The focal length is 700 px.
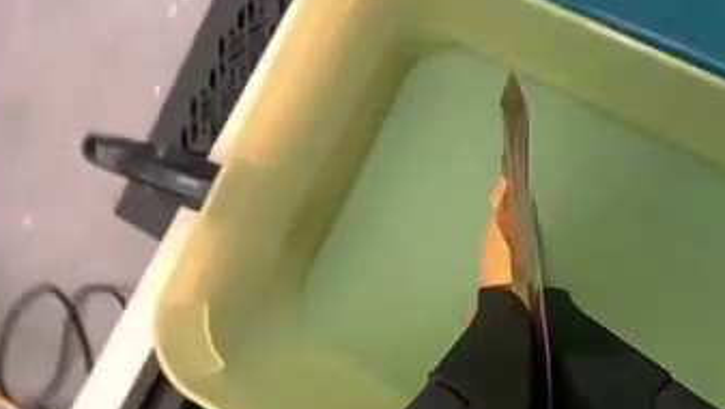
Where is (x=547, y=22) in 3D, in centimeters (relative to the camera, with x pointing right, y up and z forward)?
(4.2, 4.1, 15.3)

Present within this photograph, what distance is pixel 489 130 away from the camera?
21.1 cm

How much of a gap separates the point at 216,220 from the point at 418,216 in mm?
72

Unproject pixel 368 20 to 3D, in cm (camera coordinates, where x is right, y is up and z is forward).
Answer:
(0.2, 4.6, 17.7)

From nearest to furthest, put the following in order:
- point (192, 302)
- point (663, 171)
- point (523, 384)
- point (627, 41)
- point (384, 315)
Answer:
point (523, 384) → point (627, 41) → point (192, 302) → point (663, 171) → point (384, 315)

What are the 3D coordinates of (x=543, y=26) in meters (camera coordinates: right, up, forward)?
(0.042, 0.041, 0.158)

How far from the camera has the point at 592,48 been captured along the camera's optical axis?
153 millimetres

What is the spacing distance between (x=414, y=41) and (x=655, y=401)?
159mm

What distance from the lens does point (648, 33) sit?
0.201 metres

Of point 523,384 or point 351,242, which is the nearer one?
point 523,384

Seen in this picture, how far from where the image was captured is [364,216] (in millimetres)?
222

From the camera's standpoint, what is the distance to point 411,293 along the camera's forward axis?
218mm

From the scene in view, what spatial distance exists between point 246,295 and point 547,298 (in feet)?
0.378

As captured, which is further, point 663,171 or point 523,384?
point 663,171

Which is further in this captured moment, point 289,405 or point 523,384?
point 289,405

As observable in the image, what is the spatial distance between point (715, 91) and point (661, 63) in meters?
0.013

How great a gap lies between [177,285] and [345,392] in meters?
0.061

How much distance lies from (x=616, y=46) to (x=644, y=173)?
67 millimetres

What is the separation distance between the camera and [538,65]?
0.636 ft

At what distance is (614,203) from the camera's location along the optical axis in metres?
0.200

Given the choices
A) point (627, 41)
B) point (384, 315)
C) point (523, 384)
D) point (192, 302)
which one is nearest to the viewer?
point (523, 384)

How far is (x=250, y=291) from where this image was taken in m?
0.195

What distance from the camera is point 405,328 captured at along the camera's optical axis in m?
0.218
